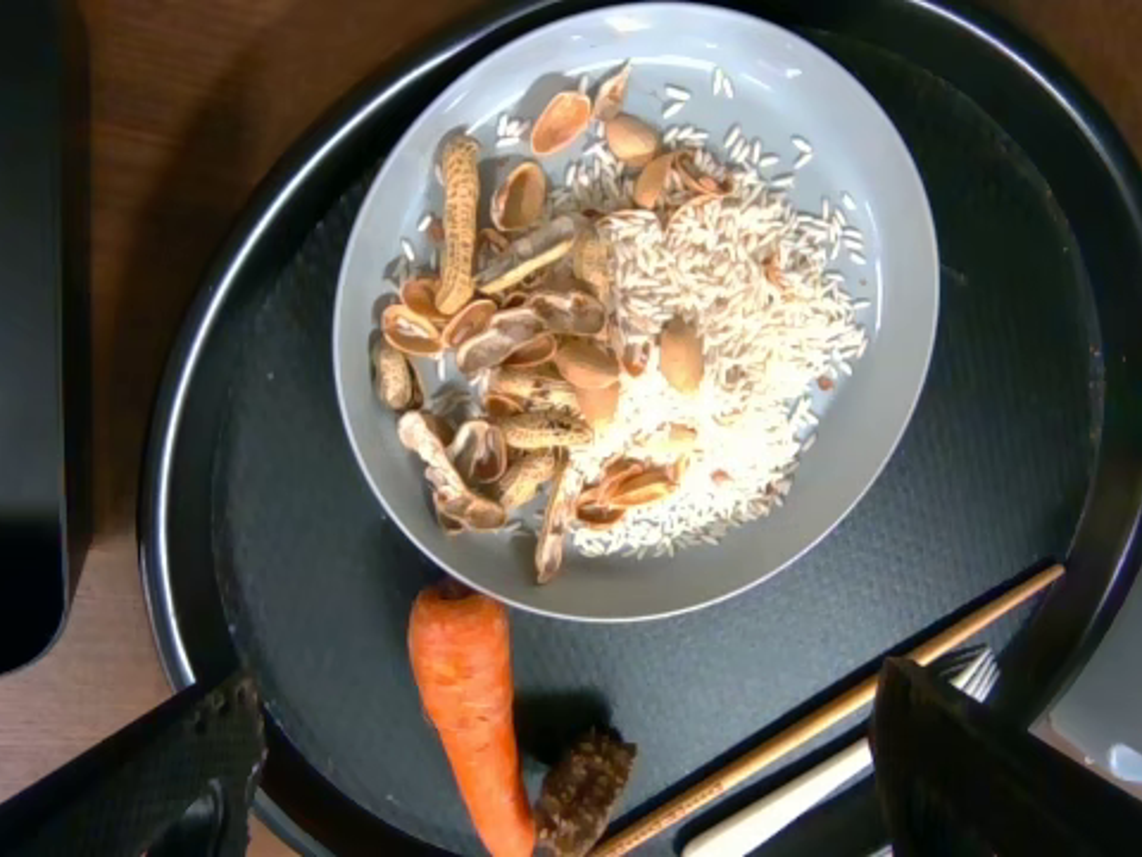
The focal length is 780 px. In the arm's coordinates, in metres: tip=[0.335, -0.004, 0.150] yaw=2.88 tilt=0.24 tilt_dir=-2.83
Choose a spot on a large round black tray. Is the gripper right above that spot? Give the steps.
Large round black tray: at (1017, 486)
Spot straight below the gripper: (471, 384)
Gap right in the image ≈ 0.213 m
Gap up in the image ≈ -0.054 m
Image right, in the arm's axes = (cos(yaw), sin(yaw)) = (cos(2.88), sin(2.88)) = (-0.966, 0.259)
Image up, in the arm's axes = (-sin(yaw), cos(yaw)) = (-0.259, -0.966)
Move = gap right · image right + gap up · image up = 0.213 · (-0.966, 0.259) + (-0.054) · (-0.259, -0.966) = (-0.192, 0.107) m
New position = tip + move = (0.335, -0.004) + (-0.192, 0.107) = (0.143, 0.103) m
Length of the move = √((-0.192)² + 0.107²) = 0.220 m
Lined up (within 0.02 m)? 0.220 ≥ 0.02, so no
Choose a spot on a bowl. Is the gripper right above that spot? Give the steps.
Bowl: at (800, 98)
Spot straight below the gripper: (471, 384)
Gap right in the image ≈ 0.096 m
Gap up in the image ≈ 0.083 m
Image right, in the arm's axes = (cos(yaw), sin(yaw)) = (cos(2.88), sin(2.88)) = (-0.966, 0.259)
Image up, in the arm's axes = (-sin(yaw), cos(yaw)) = (-0.259, -0.966)
Move = gap right · image right + gap up · image up = 0.096 · (-0.966, 0.259) + 0.083 · (-0.259, -0.966) = (-0.114, -0.055) m
New position = tip + move = (0.335, -0.004) + (-0.114, -0.055) = (0.221, -0.059) m
Length of the move = √((-0.114)² + (-0.055)²) = 0.127 m
Lined up (within 0.02 m)? 0.127 ≥ 0.02, so no
